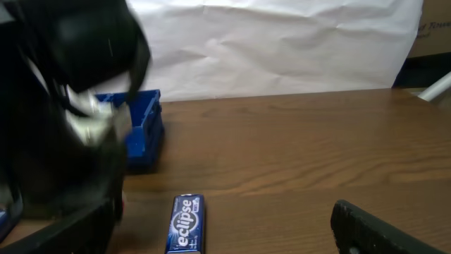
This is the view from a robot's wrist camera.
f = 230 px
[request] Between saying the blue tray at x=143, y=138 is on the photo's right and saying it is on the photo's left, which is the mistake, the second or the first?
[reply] the first
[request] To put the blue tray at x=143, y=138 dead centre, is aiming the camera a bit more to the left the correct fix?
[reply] yes
